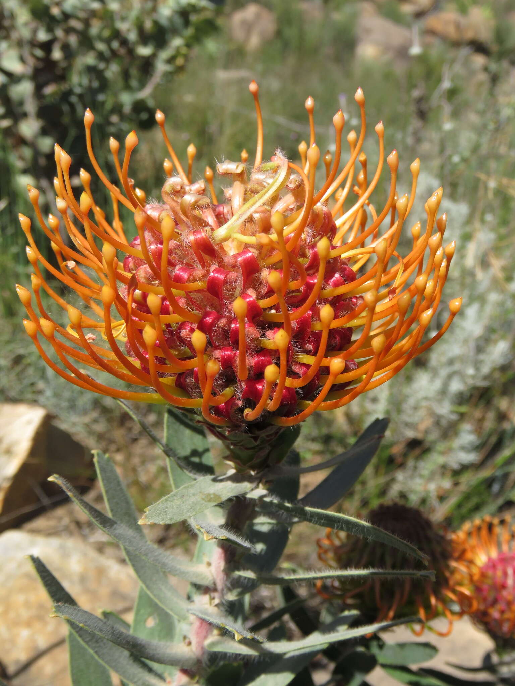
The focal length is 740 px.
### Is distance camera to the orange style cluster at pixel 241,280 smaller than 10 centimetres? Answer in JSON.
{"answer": false}

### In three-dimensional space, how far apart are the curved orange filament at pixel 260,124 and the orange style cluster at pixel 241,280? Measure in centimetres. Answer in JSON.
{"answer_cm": 4.6}

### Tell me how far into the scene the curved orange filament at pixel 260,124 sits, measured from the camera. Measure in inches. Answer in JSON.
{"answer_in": 7.1}

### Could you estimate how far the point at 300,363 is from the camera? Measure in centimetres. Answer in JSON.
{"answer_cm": 16.0}

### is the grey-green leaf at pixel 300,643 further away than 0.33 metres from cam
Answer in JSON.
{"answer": false}

